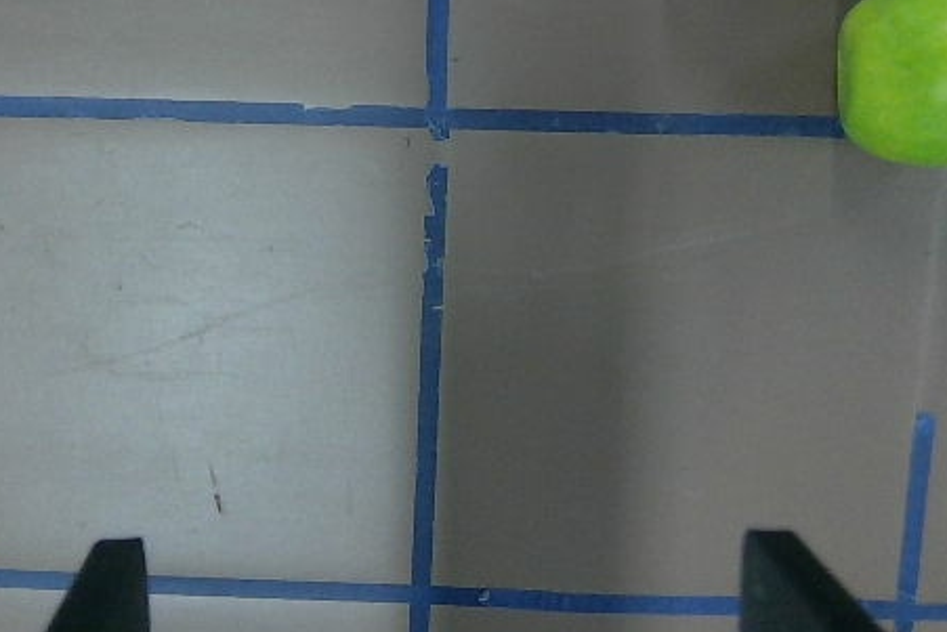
sideways alignment to the apple ... 0.210 m to the right
tool tip to the apple along axis ... 0.235 m
Vertical gripper aim correction toward the apple (wrist cam) ... Up
